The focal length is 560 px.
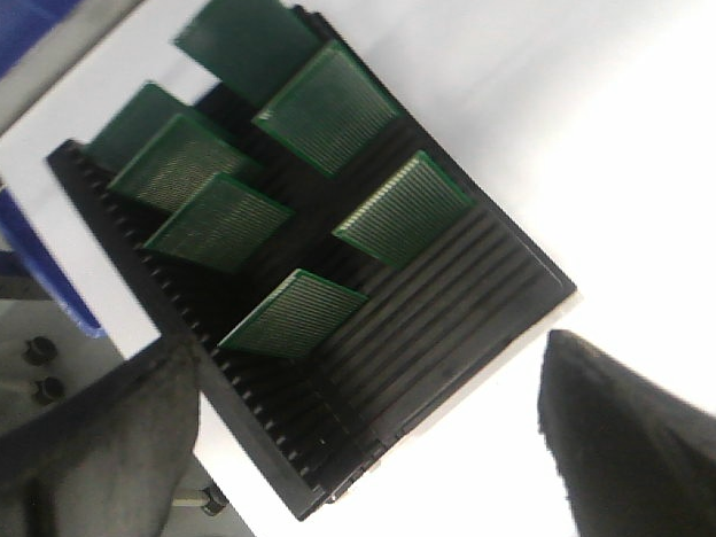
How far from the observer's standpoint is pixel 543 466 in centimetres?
34.7

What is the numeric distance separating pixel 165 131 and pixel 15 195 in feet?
0.683

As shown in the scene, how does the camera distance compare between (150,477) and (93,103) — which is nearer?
(150,477)

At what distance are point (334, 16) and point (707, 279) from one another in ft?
0.975

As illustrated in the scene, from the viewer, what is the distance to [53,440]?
0.236 ft

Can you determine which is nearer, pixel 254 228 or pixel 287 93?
pixel 287 93

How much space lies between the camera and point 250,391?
292 millimetres

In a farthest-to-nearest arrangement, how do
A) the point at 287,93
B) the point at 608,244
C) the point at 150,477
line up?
the point at 608,244, the point at 287,93, the point at 150,477

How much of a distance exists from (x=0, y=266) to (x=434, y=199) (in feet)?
2.572

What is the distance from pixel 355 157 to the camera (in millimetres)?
353

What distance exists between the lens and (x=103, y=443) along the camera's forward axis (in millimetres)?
79

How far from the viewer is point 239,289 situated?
369 millimetres

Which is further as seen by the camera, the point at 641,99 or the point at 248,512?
the point at 248,512

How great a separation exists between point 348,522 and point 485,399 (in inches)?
4.64

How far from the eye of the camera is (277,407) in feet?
0.987

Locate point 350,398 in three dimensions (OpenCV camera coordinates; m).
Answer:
(-0.005, 0.080, 0.350)

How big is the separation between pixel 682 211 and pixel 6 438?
14.16 inches

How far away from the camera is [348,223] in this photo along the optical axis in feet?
0.917

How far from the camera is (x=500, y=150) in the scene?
14.31 inches

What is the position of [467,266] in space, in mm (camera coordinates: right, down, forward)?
(65, -1, 331)

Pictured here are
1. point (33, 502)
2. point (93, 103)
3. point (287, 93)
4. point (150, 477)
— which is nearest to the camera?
point (33, 502)

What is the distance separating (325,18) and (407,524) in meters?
0.345

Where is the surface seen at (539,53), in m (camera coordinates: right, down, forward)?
(0.119, -0.140, 0.362)
